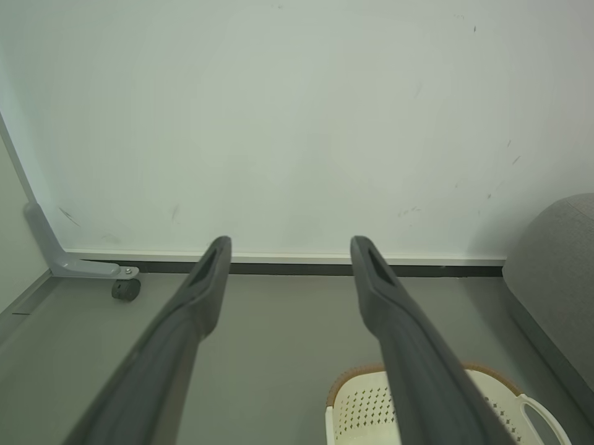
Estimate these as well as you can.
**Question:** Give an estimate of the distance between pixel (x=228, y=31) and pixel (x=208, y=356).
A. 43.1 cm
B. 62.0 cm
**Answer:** B

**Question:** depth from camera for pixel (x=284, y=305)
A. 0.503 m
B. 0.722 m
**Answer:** B

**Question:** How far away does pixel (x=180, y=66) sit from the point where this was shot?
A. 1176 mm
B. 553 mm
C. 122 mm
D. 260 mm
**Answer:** B

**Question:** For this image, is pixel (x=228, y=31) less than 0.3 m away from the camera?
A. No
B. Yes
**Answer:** A

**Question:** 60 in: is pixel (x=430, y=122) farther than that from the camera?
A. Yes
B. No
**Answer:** B

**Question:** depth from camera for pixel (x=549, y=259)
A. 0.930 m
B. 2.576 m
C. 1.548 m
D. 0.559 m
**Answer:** D

